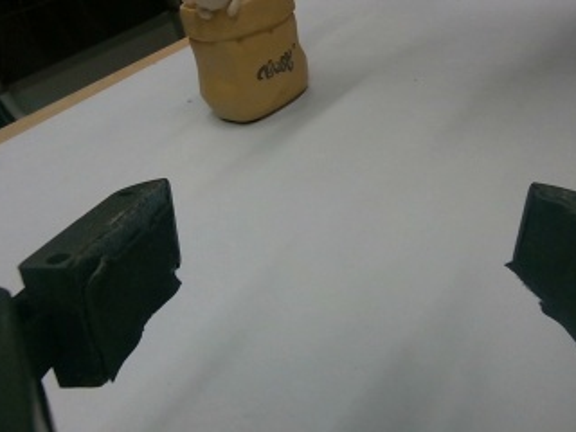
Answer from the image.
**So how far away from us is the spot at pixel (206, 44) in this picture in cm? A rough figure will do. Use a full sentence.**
From the viewpoint of this photo, the spot at pixel (206, 44) is 26 cm away.

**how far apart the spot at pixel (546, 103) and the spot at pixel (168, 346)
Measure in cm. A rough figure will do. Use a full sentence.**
The direct distance between the spot at pixel (546, 103) and the spot at pixel (168, 346) works out to 26 cm.

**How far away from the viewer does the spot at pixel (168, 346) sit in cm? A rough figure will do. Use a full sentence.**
The z-distance from the camera to the spot at pixel (168, 346) is 17 cm.

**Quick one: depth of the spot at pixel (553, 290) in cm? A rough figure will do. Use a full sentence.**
From where the picture was taken, the spot at pixel (553, 290) is about 8 cm away.

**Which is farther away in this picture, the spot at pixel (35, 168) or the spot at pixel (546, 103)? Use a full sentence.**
Between the spot at pixel (35, 168) and the spot at pixel (546, 103), the object deeper in the scene is the spot at pixel (35, 168).

